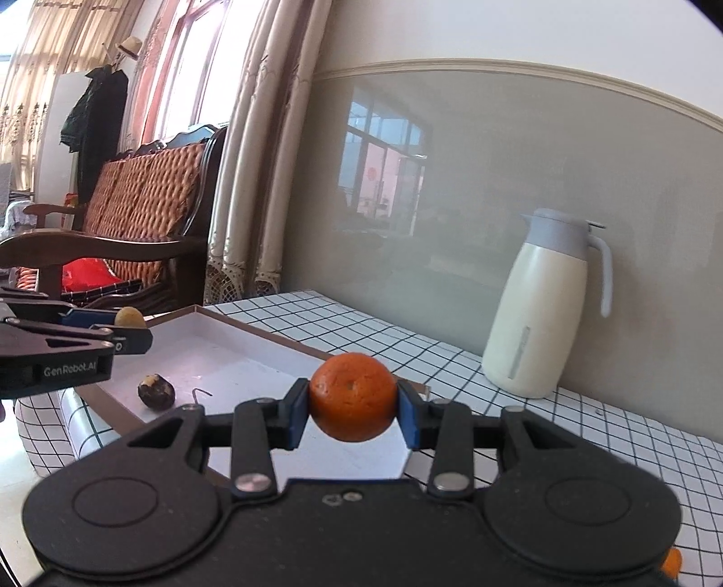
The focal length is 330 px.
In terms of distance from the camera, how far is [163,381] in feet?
0.97

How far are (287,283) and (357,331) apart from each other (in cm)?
33.5

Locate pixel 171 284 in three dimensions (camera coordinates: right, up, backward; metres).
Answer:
(-0.506, 0.064, -0.837)

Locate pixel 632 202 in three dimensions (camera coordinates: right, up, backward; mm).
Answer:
(468, 177, -401)

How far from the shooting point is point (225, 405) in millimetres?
324

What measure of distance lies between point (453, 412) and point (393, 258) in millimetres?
611

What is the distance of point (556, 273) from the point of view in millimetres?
406

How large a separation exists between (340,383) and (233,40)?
1.64 m

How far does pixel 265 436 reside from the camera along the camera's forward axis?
7.6 cm

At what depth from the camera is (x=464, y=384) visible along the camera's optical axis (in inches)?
18.59

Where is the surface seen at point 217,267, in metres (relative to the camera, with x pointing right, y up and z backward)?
(-0.338, 0.101, -0.782)

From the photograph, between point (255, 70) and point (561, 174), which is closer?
point (561, 174)

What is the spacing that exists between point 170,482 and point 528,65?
0.74m

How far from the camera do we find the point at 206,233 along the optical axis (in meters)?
0.84

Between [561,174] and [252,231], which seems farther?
[252,231]

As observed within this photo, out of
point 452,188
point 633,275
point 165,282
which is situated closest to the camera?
point 633,275

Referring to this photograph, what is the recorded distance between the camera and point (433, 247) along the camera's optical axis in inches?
24.91

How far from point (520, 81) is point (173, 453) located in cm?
71.3

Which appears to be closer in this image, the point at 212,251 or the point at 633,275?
the point at 633,275

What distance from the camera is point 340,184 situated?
73.9 centimetres

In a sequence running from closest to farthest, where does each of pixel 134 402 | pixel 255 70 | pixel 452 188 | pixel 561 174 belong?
1. pixel 134 402
2. pixel 561 174
3. pixel 452 188
4. pixel 255 70

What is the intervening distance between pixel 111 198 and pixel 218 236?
1.15 m

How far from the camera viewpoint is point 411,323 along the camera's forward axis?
26.75 inches
